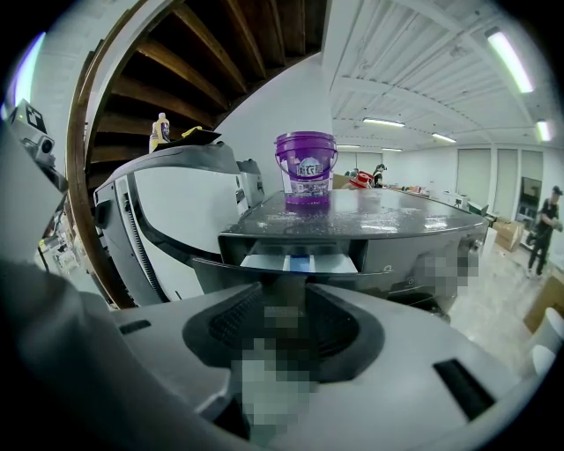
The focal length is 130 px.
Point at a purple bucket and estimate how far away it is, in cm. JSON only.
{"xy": [306, 155], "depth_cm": 29.4}
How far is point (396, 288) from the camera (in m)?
0.155
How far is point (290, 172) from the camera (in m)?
0.328
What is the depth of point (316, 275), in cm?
11.4
